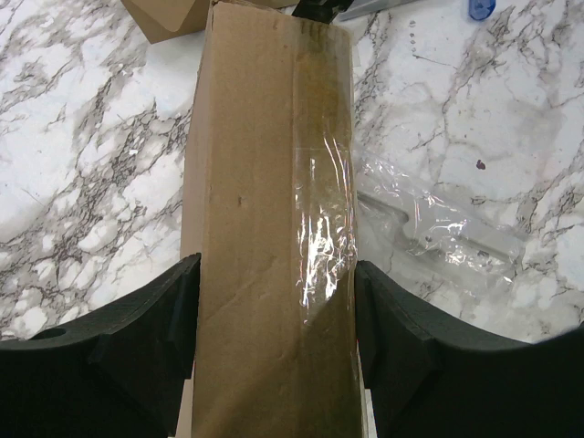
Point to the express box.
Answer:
(265, 164)

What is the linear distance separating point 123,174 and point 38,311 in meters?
0.14

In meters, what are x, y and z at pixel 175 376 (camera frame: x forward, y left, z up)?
(0.108, 0.036, -0.047)

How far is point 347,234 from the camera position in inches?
5.61

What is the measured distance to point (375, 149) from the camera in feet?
1.07

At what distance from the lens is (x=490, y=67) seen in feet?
1.11

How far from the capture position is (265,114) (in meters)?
0.14

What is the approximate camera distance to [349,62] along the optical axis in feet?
0.53

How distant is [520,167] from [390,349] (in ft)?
0.98

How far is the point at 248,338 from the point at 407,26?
0.35 metres

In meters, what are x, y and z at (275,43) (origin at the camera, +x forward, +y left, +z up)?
(0.150, 0.008, 0.076)

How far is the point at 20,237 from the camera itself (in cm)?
32.7

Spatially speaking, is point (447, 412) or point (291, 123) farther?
point (291, 123)

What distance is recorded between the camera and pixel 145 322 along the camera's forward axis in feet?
0.28

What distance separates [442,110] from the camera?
1.088 feet

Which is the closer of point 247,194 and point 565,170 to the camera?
point 247,194

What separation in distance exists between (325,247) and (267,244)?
23 mm

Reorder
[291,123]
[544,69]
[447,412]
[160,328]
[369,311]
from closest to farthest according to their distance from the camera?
1. [447,412]
2. [160,328]
3. [369,311]
4. [291,123]
5. [544,69]
